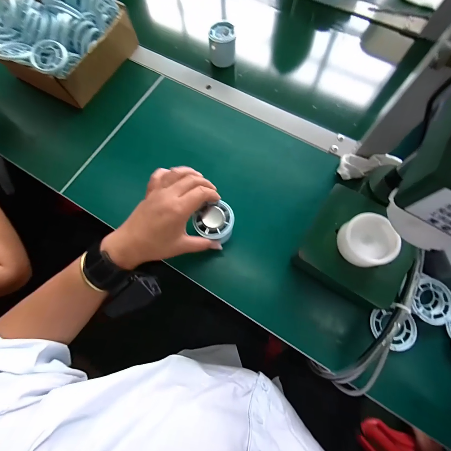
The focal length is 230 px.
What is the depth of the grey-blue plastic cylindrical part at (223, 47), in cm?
45.1
